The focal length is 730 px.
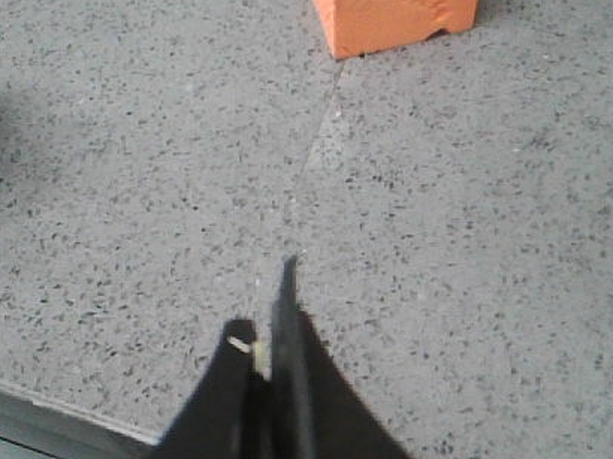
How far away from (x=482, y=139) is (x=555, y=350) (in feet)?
0.28

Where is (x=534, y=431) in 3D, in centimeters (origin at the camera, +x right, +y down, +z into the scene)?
(6.7, 5.9, 23.2)

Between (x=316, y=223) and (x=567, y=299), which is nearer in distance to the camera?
(x=567, y=299)

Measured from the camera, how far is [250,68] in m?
0.32

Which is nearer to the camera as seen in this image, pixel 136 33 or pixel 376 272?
pixel 376 272

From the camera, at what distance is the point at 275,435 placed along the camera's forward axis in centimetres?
9.9

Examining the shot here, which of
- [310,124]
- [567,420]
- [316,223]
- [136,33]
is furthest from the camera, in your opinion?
[136,33]

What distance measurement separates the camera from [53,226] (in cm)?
27.9

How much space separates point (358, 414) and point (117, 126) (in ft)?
0.80

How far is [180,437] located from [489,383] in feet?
0.58

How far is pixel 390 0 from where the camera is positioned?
0.30 metres

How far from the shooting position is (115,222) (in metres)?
0.28

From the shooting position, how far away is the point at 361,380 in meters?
0.24

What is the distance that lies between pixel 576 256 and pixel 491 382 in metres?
0.06

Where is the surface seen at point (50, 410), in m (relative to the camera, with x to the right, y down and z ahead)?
(-0.085, 0.059, 0.244)

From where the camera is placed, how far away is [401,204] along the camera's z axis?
27.7cm

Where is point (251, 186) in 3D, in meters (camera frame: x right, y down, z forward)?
(-0.021, -0.017, 0.284)

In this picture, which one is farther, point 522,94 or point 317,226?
point 522,94

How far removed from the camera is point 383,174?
0.933 feet

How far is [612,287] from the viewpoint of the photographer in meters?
0.26

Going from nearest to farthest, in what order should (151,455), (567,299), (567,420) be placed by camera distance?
1. (151,455)
2. (567,420)
3. (567,299)

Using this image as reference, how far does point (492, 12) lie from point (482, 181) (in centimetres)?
9.4
